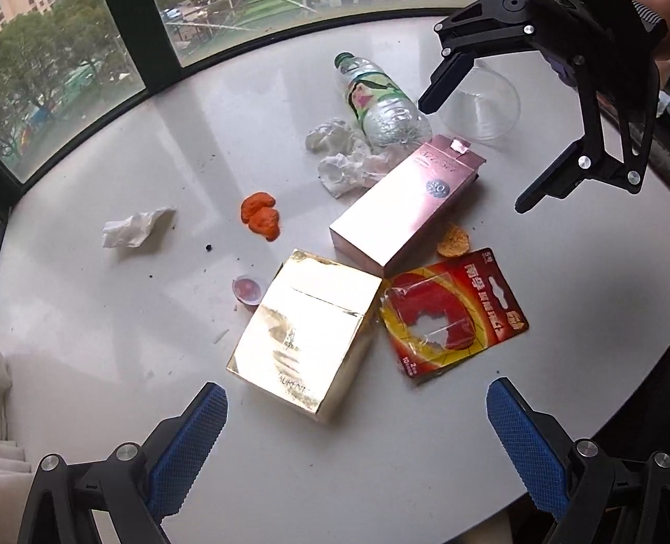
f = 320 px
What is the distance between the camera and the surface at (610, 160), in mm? 108 mm
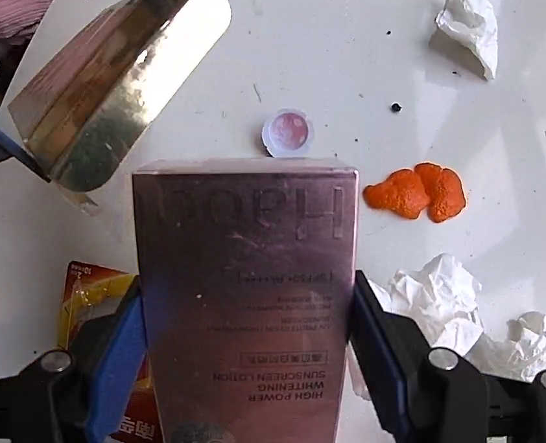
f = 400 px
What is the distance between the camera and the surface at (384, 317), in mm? 96 mm
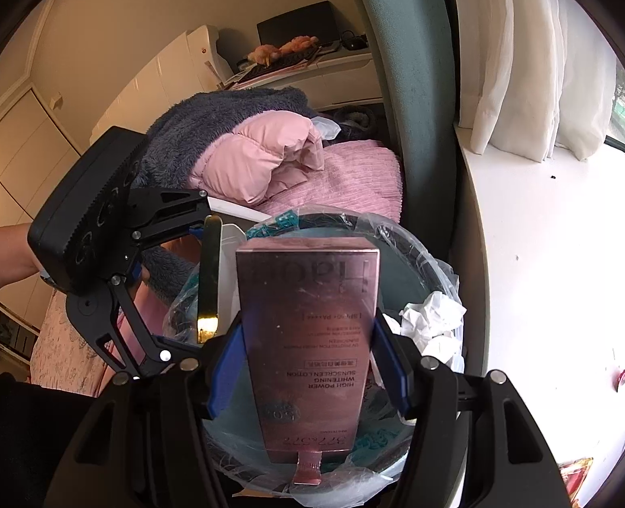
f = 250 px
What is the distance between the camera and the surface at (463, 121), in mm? 375 mm
